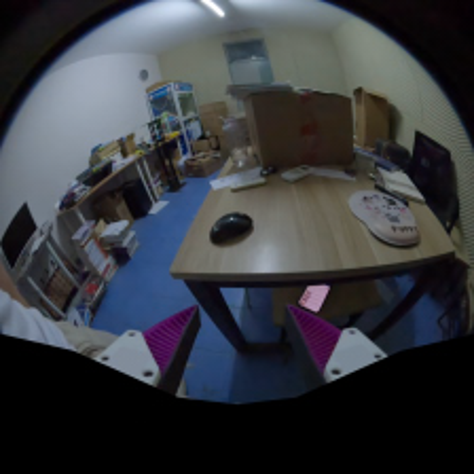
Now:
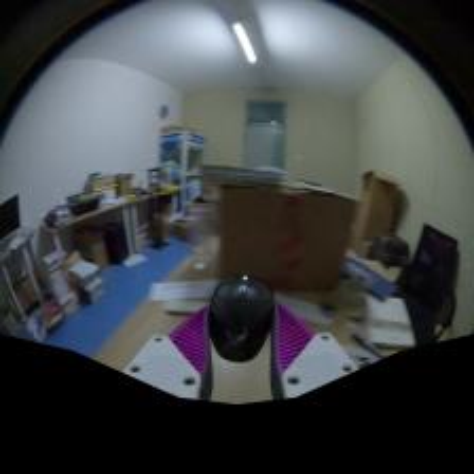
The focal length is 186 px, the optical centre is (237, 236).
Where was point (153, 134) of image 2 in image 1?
[139, 96]
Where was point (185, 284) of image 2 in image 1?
[236, 175]
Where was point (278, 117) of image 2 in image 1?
[258, 51]
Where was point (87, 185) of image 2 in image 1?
[92, 159]
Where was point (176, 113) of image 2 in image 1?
[156, 72]
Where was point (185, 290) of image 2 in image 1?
[239, 178]
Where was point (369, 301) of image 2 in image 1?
[380, 170]
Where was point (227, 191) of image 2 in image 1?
[255, 98]
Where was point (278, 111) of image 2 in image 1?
[257, 46]
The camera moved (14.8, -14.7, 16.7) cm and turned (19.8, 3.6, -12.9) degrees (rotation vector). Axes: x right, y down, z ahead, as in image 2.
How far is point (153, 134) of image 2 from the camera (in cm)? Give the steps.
Same point in image 1: (139, 96)
Lens distortion: too large to triangulate
Depth by eye ≈ 293.5 cm
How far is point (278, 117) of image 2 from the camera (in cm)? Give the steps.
Same point in image 1: (258, 51)
Lens distortion: too large to triangulate
Depth by eye ≈ 329.5 cm
